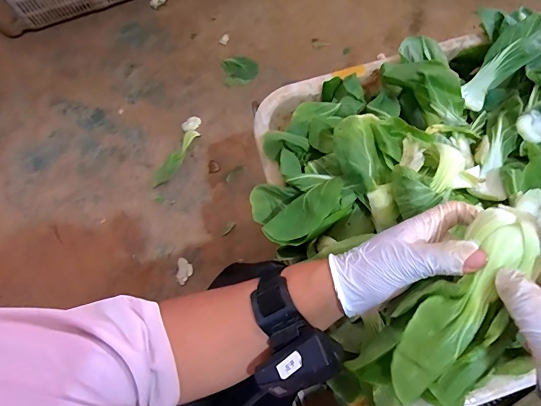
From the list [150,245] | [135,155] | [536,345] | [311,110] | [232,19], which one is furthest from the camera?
[232,19]

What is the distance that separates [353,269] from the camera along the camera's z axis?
288 millimetres

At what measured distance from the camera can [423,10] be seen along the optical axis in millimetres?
1078

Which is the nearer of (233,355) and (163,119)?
(233,355)

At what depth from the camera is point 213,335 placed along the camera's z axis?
1.047ft

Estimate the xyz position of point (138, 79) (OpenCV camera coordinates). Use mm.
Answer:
(-363, -340, 1044)

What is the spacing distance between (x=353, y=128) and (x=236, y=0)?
3.007ft

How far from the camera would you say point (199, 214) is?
0.884 m

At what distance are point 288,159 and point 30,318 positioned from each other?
32.5cm

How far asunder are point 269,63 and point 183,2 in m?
0.369

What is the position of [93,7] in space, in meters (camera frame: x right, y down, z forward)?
(-0.530, -0.589, 1.147)

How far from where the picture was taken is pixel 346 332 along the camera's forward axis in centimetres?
40.5

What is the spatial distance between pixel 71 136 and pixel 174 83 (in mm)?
305

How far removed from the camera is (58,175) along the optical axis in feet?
3.150

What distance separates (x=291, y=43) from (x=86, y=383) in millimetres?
1019

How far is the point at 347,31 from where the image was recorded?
1070mm

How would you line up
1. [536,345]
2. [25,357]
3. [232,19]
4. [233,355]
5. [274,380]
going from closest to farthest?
[536,345] → [25,357] → [274,380] → [233,355] → [232,19]

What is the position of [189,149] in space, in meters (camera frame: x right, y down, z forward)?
(-0.202, -0.135, 0.949)

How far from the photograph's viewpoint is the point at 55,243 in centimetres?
88.3

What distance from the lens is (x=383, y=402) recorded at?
370 millimetres

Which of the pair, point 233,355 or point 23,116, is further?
point 23,116

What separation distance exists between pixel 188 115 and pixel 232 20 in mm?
357

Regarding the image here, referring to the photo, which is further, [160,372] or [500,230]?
[160,372]
